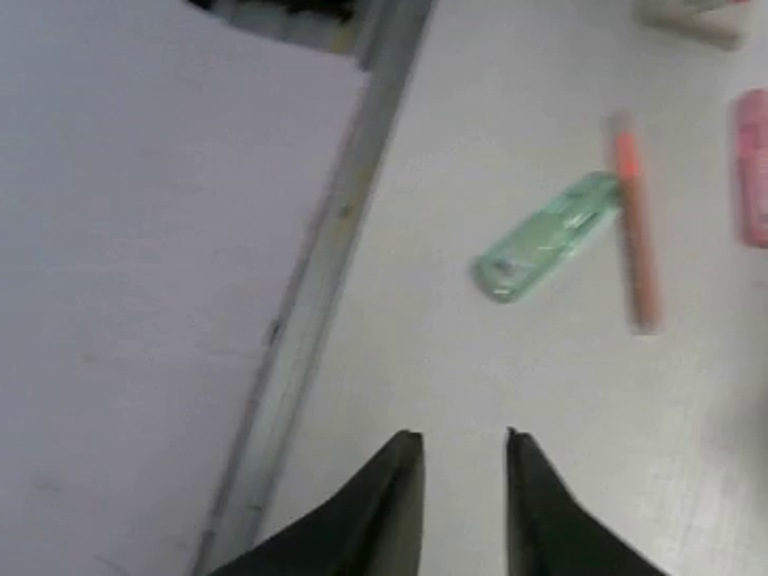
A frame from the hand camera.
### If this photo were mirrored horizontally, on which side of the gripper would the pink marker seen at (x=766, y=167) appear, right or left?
left

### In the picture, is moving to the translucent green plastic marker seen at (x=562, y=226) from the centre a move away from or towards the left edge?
away from

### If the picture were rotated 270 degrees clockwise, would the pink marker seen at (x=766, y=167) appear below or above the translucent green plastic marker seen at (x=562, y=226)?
above

